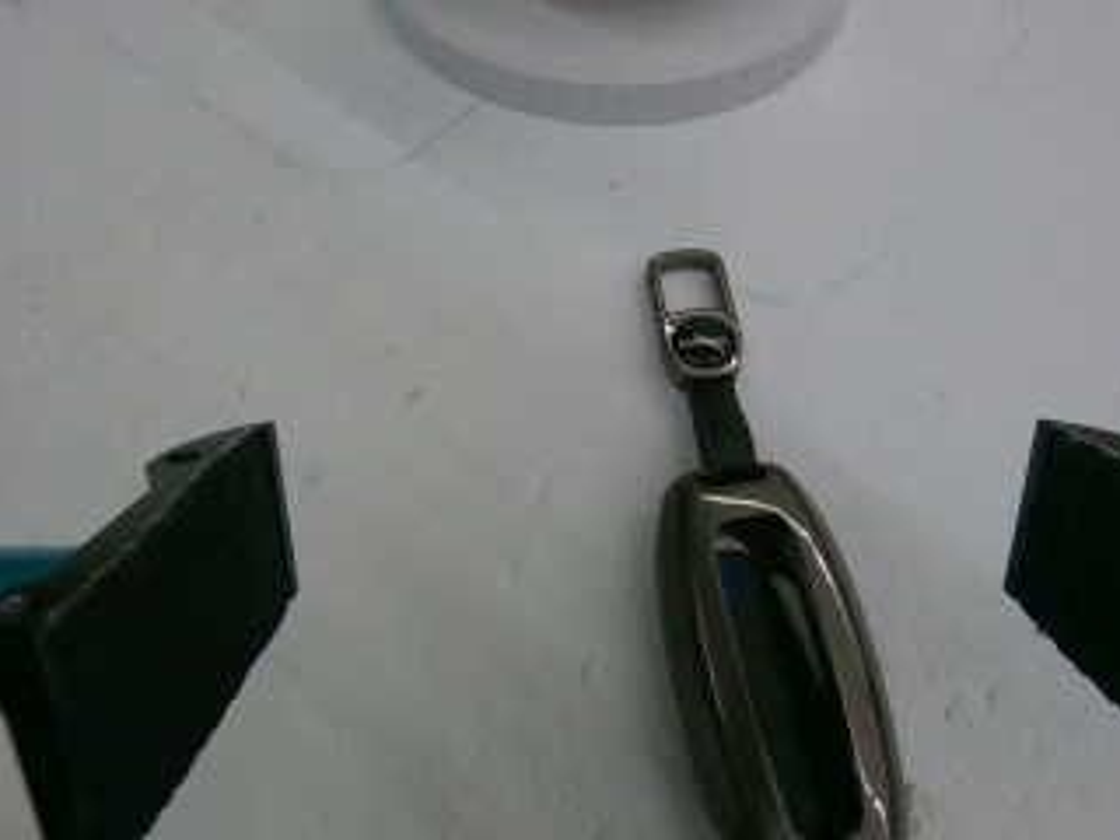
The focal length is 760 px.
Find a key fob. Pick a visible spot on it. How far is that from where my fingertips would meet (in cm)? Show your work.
Where the fingertips would meet: at (626, 463), depth ≈ 11.2 cm
Key fob: at (768, 614), depth ≈ 15.9 cm
Forward = object depth - fingertip depth = 15.9 - 11.2 = 4.7 cm
Right of the fingertips ≈ 3.4 cm
Down from the fingertips ≈ 3.4 cm
Distance = √(forward² + right² + down²) = √(4.7² + 3.4² + 3.4²) = 6.7 cm
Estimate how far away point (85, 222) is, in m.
0.221
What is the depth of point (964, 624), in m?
0.172
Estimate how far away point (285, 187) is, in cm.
22.9
